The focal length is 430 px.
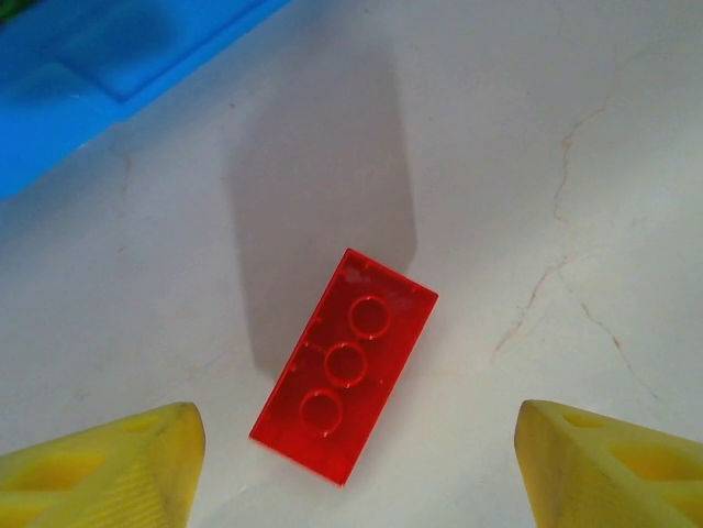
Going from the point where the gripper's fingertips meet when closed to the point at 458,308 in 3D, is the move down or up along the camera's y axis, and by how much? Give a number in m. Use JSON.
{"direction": "up", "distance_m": 0.019}

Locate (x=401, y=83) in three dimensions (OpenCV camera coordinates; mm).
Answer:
(19, -68, 163)

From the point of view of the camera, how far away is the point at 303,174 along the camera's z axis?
0.16 m

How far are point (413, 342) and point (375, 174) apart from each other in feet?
0.21

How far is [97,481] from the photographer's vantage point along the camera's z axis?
62 mm

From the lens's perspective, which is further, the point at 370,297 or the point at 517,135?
the point at 517,135

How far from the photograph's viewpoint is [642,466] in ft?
0.23

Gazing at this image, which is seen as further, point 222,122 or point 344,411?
point 222,122

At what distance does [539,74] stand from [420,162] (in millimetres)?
59

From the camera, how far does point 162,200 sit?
6.10 inches

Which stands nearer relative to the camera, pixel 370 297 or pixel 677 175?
pixel 370 297

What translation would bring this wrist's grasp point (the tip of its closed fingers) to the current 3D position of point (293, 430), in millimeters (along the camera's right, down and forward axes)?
(-19, 14, 33)

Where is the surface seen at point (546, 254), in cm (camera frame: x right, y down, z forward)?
(7.1, -0.3, 15.7)

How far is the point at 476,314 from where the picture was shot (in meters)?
0.15

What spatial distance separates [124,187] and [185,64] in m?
0.05

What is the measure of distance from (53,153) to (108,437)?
9.3cm

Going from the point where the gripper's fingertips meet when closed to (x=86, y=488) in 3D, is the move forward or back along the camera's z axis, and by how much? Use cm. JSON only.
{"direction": "back", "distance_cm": 3.4}

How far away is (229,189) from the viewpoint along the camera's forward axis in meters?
0.16

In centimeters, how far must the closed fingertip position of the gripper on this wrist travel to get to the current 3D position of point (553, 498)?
3.9

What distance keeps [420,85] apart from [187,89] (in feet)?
0.29

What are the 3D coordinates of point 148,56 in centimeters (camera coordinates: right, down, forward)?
(-5.8, -5.9, 12.1)

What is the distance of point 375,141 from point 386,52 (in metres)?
0.04

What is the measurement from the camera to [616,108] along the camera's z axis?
16.4 centimetres

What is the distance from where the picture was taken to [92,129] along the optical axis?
5.09 inches

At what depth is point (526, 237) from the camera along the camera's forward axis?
15.7 centimetres
